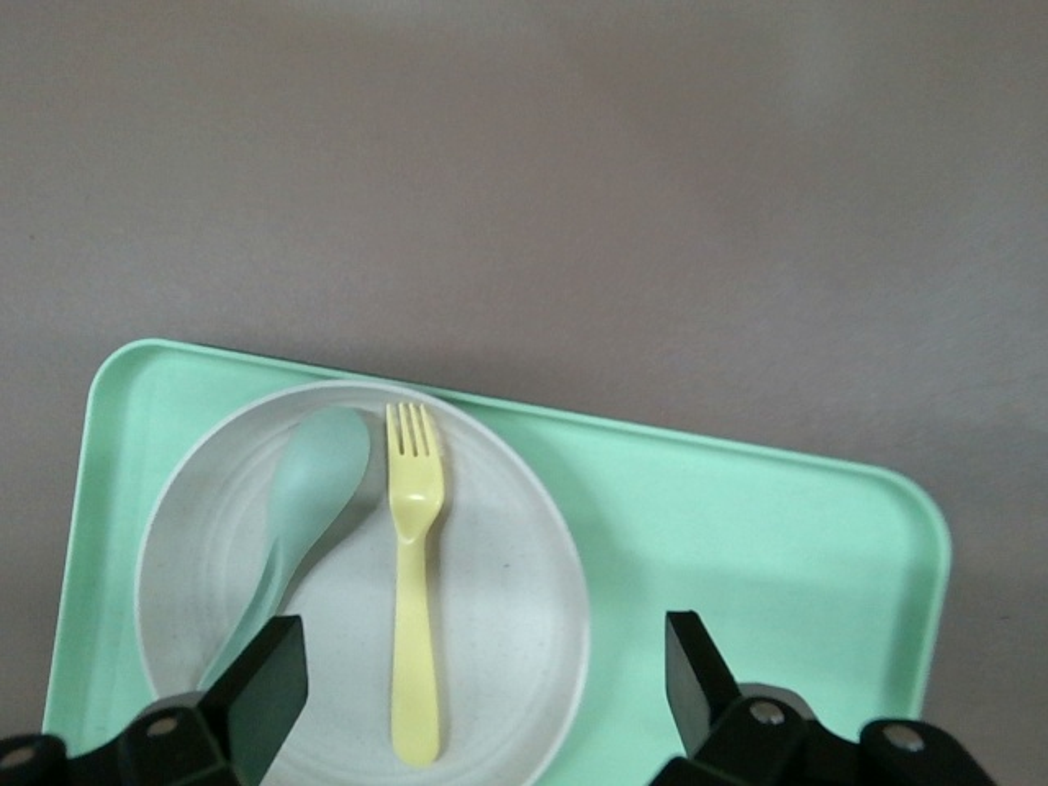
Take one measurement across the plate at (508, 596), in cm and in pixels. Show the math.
True span ≈ 19.3 cm
Edges: (136, 583), (585, 583)
Apparent span = 585 - 136 = 449 px
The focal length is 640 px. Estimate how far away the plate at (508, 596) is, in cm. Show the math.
Depth = focal length * true span / apparent span = 640 * 19.3 / 449 = 27.5 cm
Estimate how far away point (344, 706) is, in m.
0.286
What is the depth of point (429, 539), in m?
0.279
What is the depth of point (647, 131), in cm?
26.9
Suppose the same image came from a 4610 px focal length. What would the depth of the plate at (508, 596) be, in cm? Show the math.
Depth = focal length * true span / apparent span = 4610 * 19.3 / 449 = 198.2 cm
